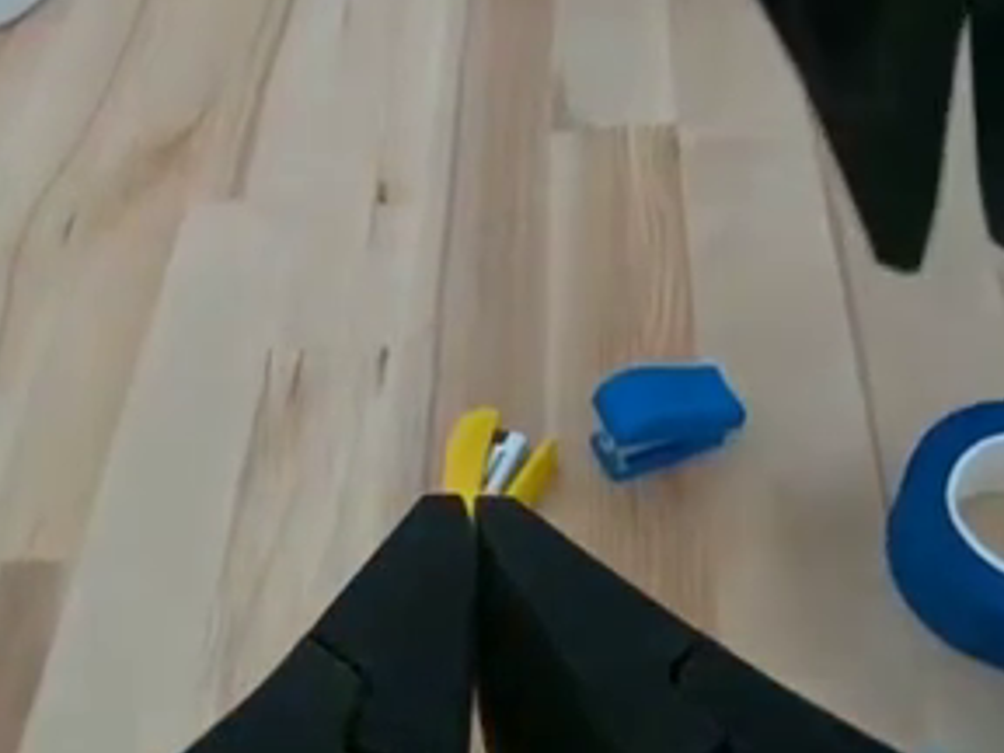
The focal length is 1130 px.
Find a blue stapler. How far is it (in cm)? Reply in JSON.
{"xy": [667, 406], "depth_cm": 29.8}
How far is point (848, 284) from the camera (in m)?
0.34
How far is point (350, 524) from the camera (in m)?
0.32
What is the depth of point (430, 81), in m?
0.44
